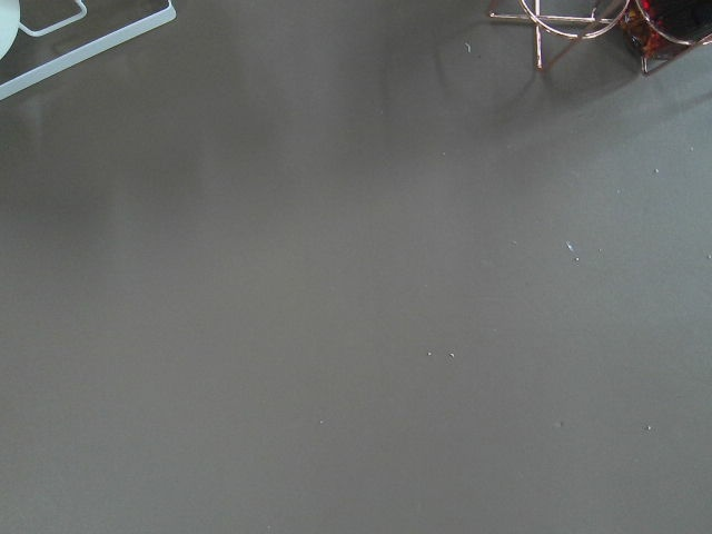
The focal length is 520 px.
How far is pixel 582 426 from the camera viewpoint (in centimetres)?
39.8

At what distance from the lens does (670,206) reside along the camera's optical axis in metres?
0.412

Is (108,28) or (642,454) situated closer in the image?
(108,28)

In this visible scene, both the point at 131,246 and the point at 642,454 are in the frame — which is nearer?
the point at 131,246

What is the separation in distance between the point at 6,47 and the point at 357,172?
23.0 cm

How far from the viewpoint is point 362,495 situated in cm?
38.2

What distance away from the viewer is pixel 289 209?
38.5 centimetres

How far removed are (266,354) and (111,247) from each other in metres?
0.135

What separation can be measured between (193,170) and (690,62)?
405 millimetres

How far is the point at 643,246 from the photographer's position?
0.409 m

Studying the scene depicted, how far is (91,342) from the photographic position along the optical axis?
36.9 cm

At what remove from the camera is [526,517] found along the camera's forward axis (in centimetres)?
39.2

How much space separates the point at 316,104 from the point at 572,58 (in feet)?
0.678

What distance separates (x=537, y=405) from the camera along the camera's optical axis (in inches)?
15.58

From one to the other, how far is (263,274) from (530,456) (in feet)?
0.803

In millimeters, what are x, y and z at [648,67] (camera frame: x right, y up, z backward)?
(235, 163, -415)

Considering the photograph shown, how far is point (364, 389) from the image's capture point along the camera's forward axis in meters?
0.385

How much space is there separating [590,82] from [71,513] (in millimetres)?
504

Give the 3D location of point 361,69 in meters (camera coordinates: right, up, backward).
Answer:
(0.003, 0.153, -0.394)

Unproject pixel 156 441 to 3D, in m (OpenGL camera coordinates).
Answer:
(-0.143, -0.122, -0.370)

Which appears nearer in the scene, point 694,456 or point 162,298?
point 162,298
